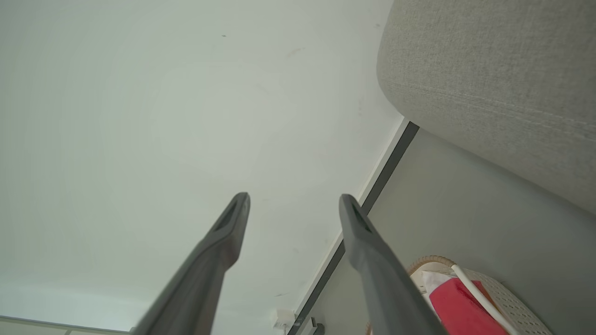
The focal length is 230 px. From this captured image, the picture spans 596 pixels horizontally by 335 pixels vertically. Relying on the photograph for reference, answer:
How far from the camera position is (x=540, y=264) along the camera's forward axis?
14.11 inches

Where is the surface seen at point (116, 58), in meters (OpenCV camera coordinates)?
(-0.421, -0.292, 0.507)

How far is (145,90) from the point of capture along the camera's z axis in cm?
55.0

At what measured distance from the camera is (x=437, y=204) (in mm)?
582

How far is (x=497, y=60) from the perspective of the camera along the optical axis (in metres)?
0.17

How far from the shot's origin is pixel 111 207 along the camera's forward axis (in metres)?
0.69

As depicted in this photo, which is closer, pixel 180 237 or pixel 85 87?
pixel 85 87

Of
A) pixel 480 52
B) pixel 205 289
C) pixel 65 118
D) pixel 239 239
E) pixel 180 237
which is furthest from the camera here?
pixel 180 237

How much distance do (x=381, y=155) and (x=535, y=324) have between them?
20.67 inches

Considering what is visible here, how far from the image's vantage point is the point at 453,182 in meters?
0.56

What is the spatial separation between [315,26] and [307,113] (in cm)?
20.4

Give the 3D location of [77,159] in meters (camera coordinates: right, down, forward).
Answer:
(-0.606, -0.069, 0.601)

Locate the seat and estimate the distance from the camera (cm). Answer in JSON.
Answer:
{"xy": [489, 83], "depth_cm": 17.9}

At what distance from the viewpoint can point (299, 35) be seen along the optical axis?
1.765 feet

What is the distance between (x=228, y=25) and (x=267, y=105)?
195 mm

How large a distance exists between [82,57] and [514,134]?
78.4cm

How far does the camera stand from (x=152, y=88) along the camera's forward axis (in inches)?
21.66

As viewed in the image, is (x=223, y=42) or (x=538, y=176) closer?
(x=538, y=176)
